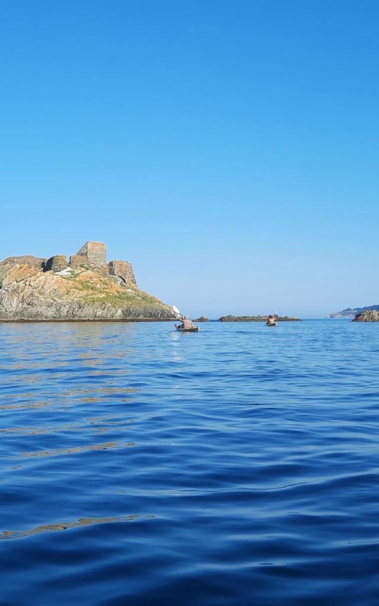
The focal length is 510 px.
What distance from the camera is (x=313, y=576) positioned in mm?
4461

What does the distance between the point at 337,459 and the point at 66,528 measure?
16.1 feet

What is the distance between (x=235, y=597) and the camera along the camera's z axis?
409 cm

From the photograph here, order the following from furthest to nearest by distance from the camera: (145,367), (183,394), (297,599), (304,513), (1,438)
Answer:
(145,367) > (183,394) > (1,438) > (304,513) > (297,599)

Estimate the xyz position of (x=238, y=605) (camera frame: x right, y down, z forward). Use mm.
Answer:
(379, 2348, 3969)

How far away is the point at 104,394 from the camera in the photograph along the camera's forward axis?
644 inches

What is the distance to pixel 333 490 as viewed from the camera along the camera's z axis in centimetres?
692

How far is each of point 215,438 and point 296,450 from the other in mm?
1779

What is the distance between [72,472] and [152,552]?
10.4 feet

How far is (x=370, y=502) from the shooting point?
6379 millimetres

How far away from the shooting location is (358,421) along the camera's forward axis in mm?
11883

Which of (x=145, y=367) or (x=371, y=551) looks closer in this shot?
(x=371, y=551)

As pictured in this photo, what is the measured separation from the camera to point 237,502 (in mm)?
6461

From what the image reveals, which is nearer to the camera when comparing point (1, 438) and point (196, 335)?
point (1, 438)

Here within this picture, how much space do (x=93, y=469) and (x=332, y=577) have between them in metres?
4.51

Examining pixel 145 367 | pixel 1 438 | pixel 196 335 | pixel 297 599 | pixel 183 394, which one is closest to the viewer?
pixel 297 599

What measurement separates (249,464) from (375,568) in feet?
12.6

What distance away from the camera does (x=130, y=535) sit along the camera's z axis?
17.7 ft

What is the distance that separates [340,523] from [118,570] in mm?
2569

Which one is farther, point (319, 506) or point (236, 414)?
point (236, 414)

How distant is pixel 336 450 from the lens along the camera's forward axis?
9234mm

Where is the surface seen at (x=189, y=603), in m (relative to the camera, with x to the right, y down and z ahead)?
(0.00, 2.36, 4.01)

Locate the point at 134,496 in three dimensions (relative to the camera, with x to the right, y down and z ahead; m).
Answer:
(-0.72, 2.52, 6.68)
